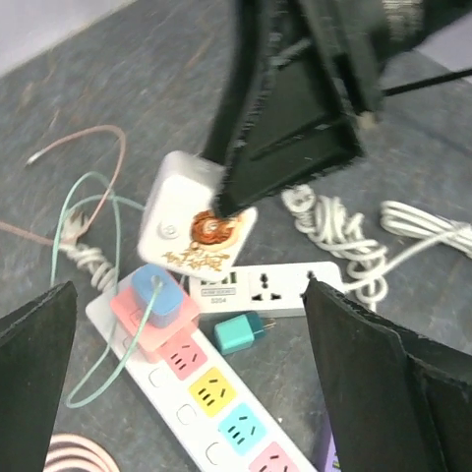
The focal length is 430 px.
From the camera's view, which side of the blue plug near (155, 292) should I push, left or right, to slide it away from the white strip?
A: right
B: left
A
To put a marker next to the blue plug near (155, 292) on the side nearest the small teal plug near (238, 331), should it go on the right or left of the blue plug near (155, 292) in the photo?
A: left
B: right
B
